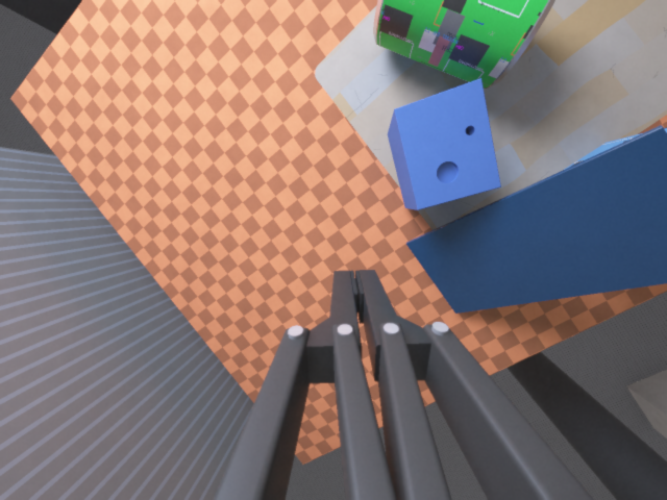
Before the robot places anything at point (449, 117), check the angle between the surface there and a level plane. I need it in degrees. 0
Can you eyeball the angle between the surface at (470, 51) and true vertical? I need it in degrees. 29
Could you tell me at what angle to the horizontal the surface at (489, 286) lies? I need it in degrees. 38
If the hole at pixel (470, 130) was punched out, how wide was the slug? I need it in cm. 0.6
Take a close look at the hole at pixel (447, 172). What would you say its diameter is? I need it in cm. 1.6
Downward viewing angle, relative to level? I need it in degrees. 77
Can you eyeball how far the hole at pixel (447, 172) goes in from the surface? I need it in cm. 0.5
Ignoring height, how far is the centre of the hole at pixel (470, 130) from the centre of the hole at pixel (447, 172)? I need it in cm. 3.1
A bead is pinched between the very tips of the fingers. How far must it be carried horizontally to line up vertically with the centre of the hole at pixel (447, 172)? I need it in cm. 8.8
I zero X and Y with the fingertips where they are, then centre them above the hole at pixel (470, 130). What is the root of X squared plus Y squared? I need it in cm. 11.8
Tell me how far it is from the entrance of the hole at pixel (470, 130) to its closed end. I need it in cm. 1.1
